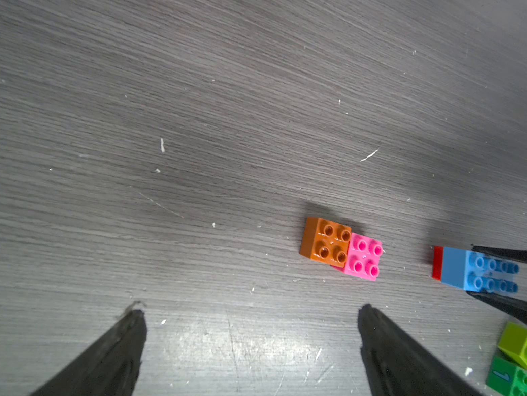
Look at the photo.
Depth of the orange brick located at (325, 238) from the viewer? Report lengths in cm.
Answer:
about 17.8 cm
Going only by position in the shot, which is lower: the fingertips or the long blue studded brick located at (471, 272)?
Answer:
the fingertips
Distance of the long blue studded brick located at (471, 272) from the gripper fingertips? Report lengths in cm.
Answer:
about 20.9 cm
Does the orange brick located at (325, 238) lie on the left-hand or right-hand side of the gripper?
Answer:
right
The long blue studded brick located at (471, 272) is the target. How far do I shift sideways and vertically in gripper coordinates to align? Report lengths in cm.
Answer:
18.6 cm to the right, 5.2 cm down
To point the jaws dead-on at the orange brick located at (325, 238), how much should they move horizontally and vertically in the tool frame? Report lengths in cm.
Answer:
6.0 cm to the right, 2.1 cm down
